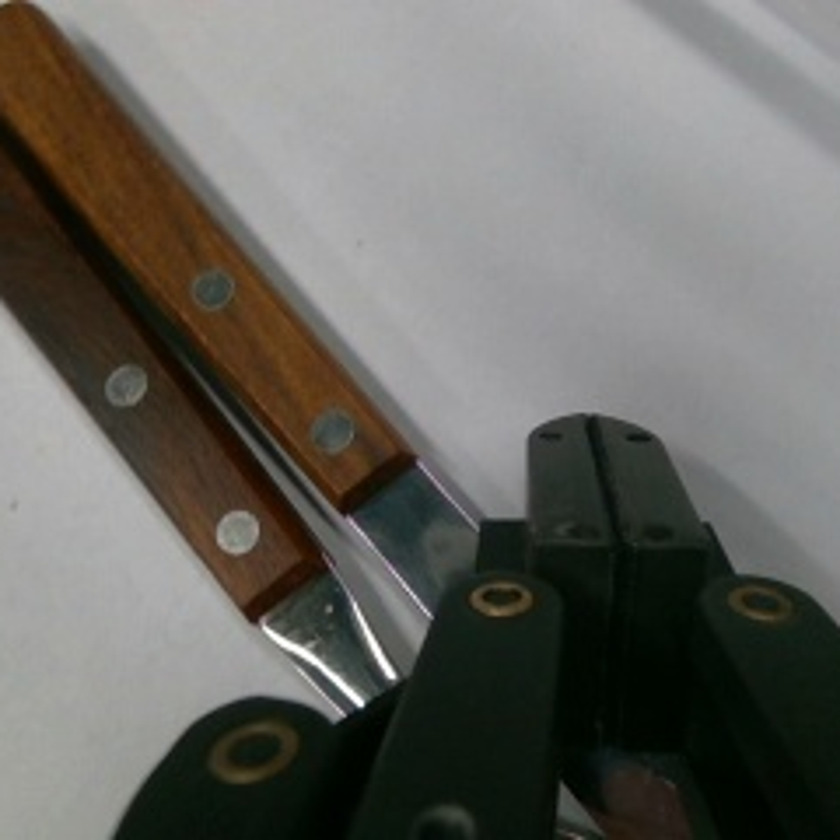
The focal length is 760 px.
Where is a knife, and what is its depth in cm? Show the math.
Position in the image: (43, 271)
Endpoints: (104, 428), (181, 368)
Size in the image = √((181 − 104)² + (428 − 368)²) = 98 px
Real size ≈ 1.4 cm
Distance = focal length × real size / size in the image = 760 × 1.4 / 98 = 10.9 cm
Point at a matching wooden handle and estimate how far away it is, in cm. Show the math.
Position in the image: (208, 288)
Endpoints: (137, 288), (215, 222)
Size in the image = √((215 − 137)² + (288 − 222)²) = 102 px
Real size ≈ 1.5 cm
Distance = focal length × real size / size in the image = 760 × 1.5 / 102 = 11.2 cm
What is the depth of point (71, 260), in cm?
11.2
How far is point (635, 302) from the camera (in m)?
0.117
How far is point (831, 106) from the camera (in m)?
0.126
